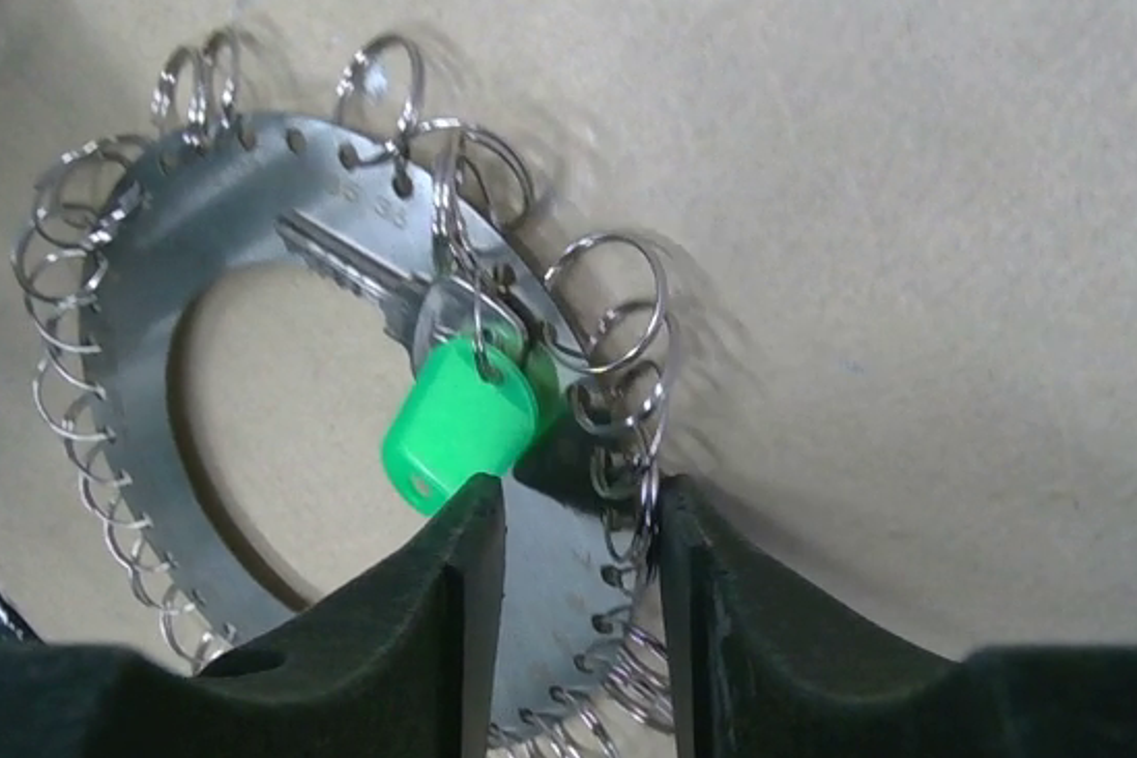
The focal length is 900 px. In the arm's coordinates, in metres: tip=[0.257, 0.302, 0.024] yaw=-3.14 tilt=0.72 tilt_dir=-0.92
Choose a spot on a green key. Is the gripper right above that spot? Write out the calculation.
Green key: pixel (460, 435)
Where the gripper would land: (598, 477)
Error right in the picture ≈ -0.022 m
Error up in the picture ≈ 0.008 m
Picture right, in the arm's axes = (cos(yaw), sin(yaw)) = (cos(-3.14), sin(-3.14)) = (-1.000, -0.002)
Picture up, in the arm's axes = (-sin(yaw), cos(yaw)) = (0.002, -1.000)
Move = error right × picture right + error up × picture up = -0.022 × (-1.000, -0.002) + 0.008 × (0.002, -1.000) = (0.022, -0.008) m
Goal = tip + move = (0.257, 0.302) + (0.022, -0.008) = (0.279, 0.294) m
Length of the move = √(0.022² + (-0.008)²) = 0.023 m
Lined up (within 0.02 m)? 0.023 ≥ 0.02, so no
